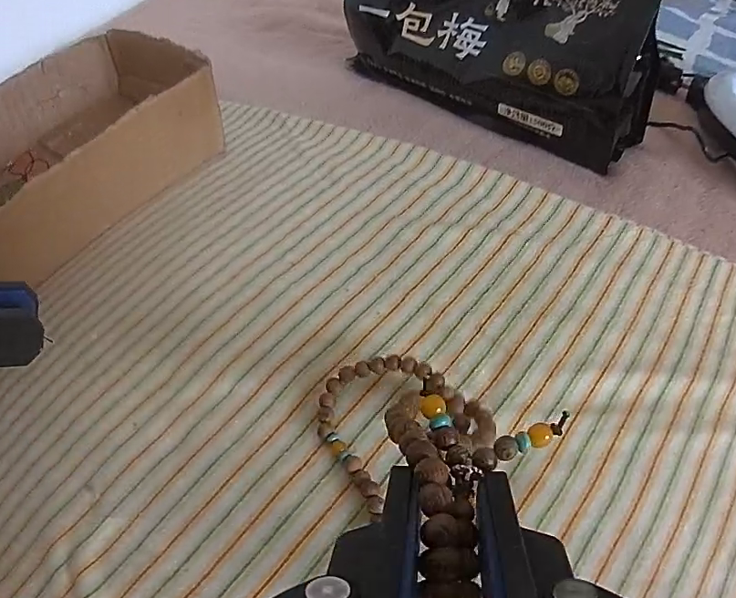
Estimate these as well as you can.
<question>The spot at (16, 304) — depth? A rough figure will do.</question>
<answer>It's 6in away.</answer>
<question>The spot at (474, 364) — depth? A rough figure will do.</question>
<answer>It's 9in away.</answer>
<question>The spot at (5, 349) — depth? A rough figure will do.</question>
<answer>It's 6in away.</answer>
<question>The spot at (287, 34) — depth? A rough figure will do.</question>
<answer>It's 20in away.</answer>
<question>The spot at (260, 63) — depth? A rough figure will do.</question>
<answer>It's 18in away.</answer>
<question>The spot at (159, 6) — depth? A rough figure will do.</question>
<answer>It's 23in away.</answer>
